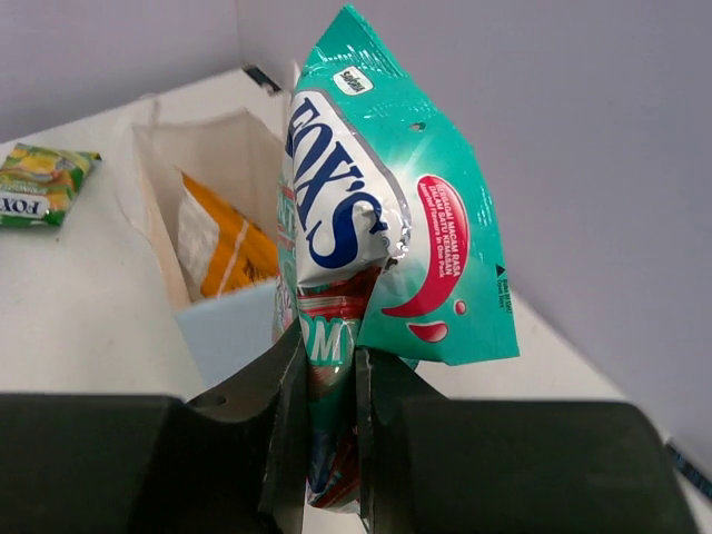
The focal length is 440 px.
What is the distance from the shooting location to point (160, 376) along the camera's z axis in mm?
530

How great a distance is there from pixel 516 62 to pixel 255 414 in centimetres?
53.7

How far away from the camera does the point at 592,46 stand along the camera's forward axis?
42.1 centimetres

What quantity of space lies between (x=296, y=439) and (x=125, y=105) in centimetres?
95.3

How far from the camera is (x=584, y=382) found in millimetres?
592

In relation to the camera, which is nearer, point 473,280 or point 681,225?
point 473,280

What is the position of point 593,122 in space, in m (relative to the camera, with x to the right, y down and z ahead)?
(0.250, -0.159, 0.455)

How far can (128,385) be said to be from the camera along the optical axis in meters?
0.52

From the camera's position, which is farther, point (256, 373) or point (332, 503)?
point (332, 503)

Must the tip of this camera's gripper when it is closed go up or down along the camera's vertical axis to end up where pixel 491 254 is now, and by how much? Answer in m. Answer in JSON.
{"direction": "up", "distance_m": 0.021}

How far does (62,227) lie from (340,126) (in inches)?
26.55

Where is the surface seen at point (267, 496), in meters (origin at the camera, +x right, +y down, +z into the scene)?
(-0.014, 0.034, 0.066)

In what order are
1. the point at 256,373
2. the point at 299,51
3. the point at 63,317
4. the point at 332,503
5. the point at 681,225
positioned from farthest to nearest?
the point at 299,51 → the point at 63,317 → the point at 681,225 → the point at 332,503 → the point at 256,373

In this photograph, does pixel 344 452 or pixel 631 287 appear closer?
pixel 344 452

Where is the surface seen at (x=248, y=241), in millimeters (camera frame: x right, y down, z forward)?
(-94, -27, 380)

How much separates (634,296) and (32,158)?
0.87 meters

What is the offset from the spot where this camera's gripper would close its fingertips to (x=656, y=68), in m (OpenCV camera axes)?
(0.278, -0.202, 0.240)

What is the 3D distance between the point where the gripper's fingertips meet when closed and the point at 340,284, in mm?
45

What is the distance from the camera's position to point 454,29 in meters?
0.53

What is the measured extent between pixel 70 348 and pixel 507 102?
616 millimetres

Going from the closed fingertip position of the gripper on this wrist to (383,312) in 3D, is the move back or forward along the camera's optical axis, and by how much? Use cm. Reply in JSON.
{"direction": "back", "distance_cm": 4.7}

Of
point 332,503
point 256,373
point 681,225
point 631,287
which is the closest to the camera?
point 256,373

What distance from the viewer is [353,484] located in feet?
0.36

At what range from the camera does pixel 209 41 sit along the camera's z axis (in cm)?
87.8

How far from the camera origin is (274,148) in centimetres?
41.4

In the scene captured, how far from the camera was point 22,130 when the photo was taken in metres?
0.76

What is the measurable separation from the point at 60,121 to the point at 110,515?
975mm
